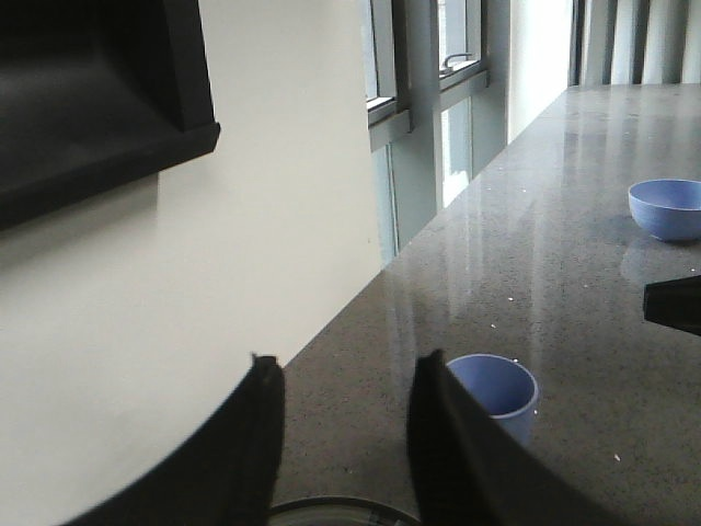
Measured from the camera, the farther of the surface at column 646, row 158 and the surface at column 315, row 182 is the surface at column 646, row 158.
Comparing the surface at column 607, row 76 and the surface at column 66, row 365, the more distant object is the surface at column 607, row 76.
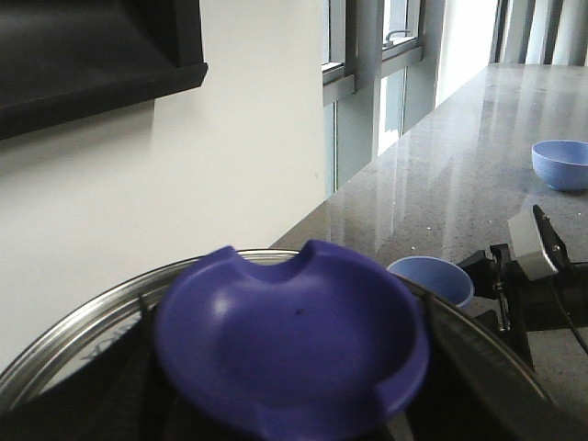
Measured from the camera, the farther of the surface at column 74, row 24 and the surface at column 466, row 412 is the surface at column 74, row 24.
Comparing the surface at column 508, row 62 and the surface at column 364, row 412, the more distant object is the surface at column 508, row 62.
